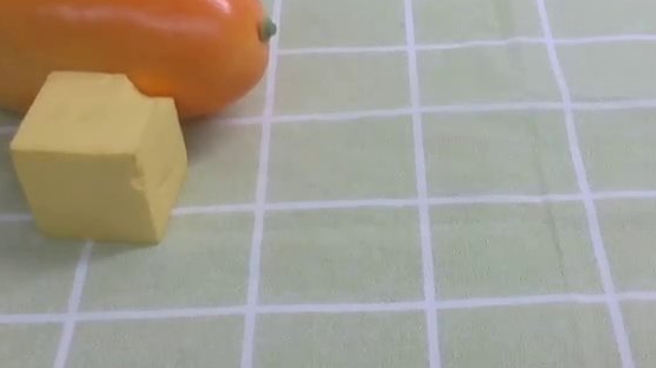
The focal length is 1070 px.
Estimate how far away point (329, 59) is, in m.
0.370
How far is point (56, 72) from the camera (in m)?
0.313
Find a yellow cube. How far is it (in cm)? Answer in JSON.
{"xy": [101, 155], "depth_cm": 28.6}
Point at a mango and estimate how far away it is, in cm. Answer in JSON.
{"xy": [91, 12], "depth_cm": 30.7}
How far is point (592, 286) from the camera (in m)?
0.288
